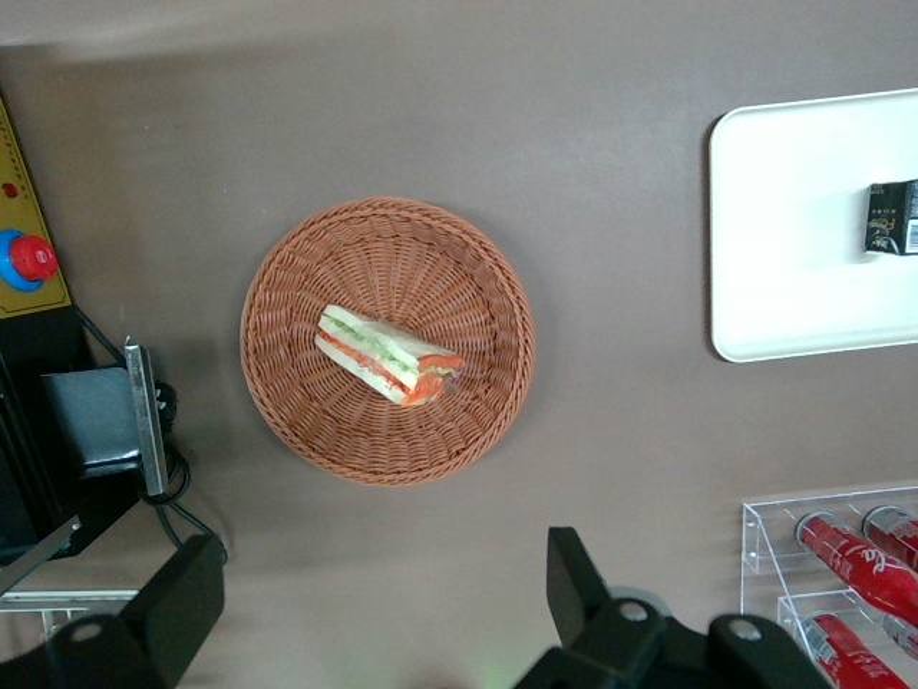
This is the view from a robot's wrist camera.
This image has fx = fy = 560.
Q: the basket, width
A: Around 29.4 cm across.
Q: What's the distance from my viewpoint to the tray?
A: Close to 60.6 cm.
